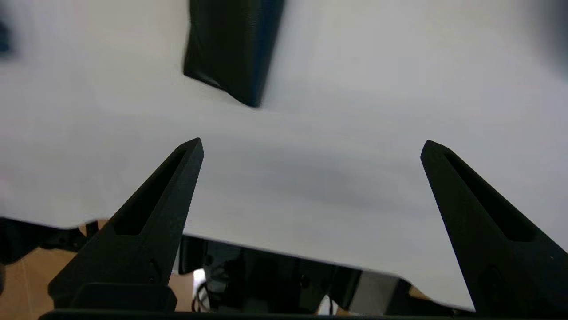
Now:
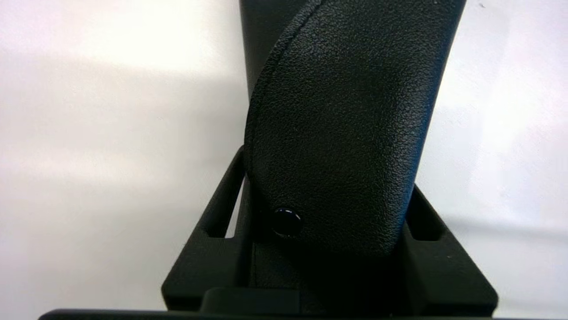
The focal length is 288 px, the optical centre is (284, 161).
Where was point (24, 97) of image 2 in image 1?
out of view
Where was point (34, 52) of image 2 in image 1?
out of view
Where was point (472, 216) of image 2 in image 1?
[381, 51]
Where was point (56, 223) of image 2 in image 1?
[125, 40]
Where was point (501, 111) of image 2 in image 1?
out of view
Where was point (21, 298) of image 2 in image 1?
[107, 86]
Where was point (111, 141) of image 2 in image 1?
out of view
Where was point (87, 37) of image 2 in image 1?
out of view
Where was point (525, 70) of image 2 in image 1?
out of view
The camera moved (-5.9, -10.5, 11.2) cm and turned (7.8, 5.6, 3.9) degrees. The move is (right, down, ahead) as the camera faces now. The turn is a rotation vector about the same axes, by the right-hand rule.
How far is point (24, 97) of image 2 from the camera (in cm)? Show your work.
Match in image 1: out of view, so can't triangulate
Estimated depth ≈ 15.5 cm
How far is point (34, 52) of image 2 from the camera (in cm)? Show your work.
Match in image 1: out of view, so can't triangulate
Estimated depth ≈ 15.2 cm
